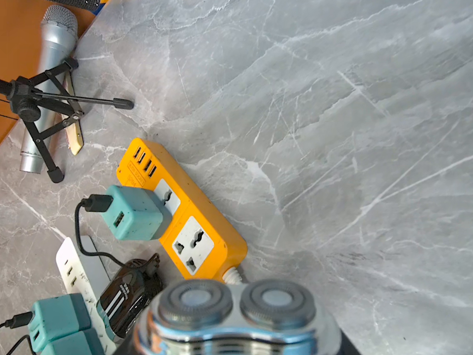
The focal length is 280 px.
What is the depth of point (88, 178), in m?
0.378
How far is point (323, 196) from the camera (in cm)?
21.4
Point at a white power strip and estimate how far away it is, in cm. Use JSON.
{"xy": [83, 273], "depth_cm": 31.5}
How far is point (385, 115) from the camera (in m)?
0.199
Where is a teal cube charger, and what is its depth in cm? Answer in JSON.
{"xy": [61, 317], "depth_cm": 27.9}
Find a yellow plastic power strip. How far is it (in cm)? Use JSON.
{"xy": [205, 246], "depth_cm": 22.6}
